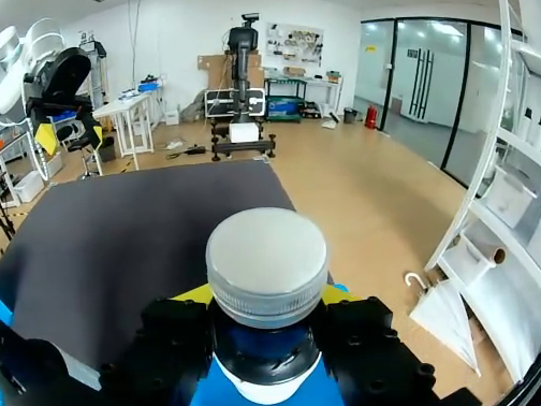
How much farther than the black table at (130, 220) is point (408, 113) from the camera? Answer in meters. The gap is 2.7 m.
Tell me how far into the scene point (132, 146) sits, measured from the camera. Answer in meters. Roughly 1.8 m.
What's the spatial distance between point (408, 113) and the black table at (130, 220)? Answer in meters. 4.0 m
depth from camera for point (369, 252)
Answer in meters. Maybe 1.4 m.
